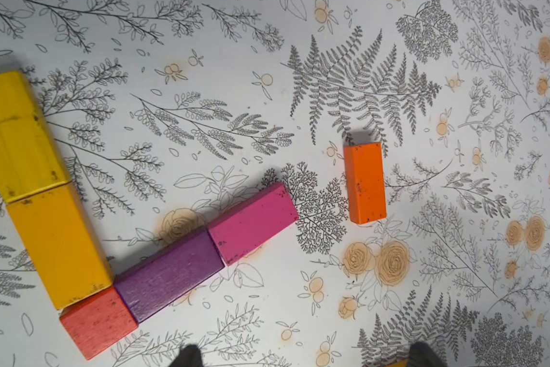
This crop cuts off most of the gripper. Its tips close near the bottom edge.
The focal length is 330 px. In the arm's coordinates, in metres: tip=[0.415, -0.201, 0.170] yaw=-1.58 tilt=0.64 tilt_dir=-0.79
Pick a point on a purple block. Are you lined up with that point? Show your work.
Purple block: pixel (169, 273)
Spot straight below the gripper: (206, 250)
Offset right in the image: about -0.023 m
Offset up in the image: about -0.012 m
Image right, in the arm's axes = (cos(yaw), sin(yaw)) = (cos(-1.58), sin(-1.58)) = (-0.009, -1.000)
Image up, in the arm's axes = (-sin(yaw), cos(yaw)) = (1.000, -0.009)
Move = offset right * image right + offset up * image up = -0.023 * (-0.009, -1.000) + (-0.012) * (1.000, -0.009) = (-0.012, 0.023) m
Target = tip + move = (0.415, -0.201) + (-0.012, 0.023) = (0.403, -0.178) m
Distance to move = sqrt((-0.012)^2 + 0.023^2) = 0.026 m
Lined up (within 0.02 m)? 0.026 >= 0.02, so no
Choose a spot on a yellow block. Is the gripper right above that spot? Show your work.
Yellow block: pixel (8, 134)
Spot straight below the gripper: (206, 250)
Offset right in the image: about -0.099 m
Offset up in the image: about 0.067 m
Image right, in the arm's axes = (cos(yaw), sin(yaw)) = (cos(-1.58), sin(-1.58)) = (-0.009, -1.000)
Image up, in the arm's axes = (-sin(yaw), cos(yaw)) = (1.000, -0.009)
Move = offset right * image right + offset up * image up = -0.099 * (-0.009, -1.000) + 0.067 * (1.000, -0.009) = (0.068, 0.098) m
Target = tip + move = (0.415, -0.201) + (0.068, 0.098) = (0.483, -0.103) m
Distance to move = sqrt(0.068^2 + 0.098^2) = 0.119 m
Lined up (within 0.02 m)? 0.119 >= 0.02, so no
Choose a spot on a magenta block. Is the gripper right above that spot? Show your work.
Magenta block: pixel (251, 221)
Spot straight below the gripper: (206, 250)
Offset right in the image: about 0.030 m
Offset up in the image: about 0.015 m
Image right, in the arm's axes = (cos(yaw), sin(yaw)) = (cos(-1.58), sin(-1.58)) = (-0.009, -1.000)
Image up, in the arm's axes = (-sin(yaw), cos(yaw)) = (1.000, -0.009)
Move = offset right * image right + offset up * image up = 0.030 * (-0.009, -1.000) + 0.015 * (1.000, -0.009) = (0.015, -0.030) m
Target = tip + move = (0.415, -0.201) + (0.015, -0.030) = (0.430, -0.231) m
Distance to move = sqrt(0.015^2 + (-0.030)^2) = 0.034 m
Lined up (within 0.02 m)? 0.034 >= 0.02, so no
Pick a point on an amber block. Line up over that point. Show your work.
Amber block: pixel (59, 246)
Spot straight below the gripper: (206, 250)
Offset right in the image: about -0.079 m
Offset up in the image: about 0.010 m
Image right, in the arm's axes = (cos(yaw), sin(yaw)) = (cos(-1.58), sin(-1.58)) = (-0.009, -1.000)
Image up, in the arm's axes = (-sin(yaw), cos(yaw)) = (1.000, -0.009)
Move = offset right * image right + offset up * image up = -0.079 * (-0.009, -1.000) + 0.010 * (1.000, -0.009) = (0.011, 0.079) m
Target = tip + move = (0.415, -0.201) + (0.011, 0.079) = (0.426, -0.122) m
Distance to move = sqrt(0.011^2 + 0.079^2) = 0.080 m
Lined up before moving (within 0.02 m)? 0.080 >= 0.02, so no
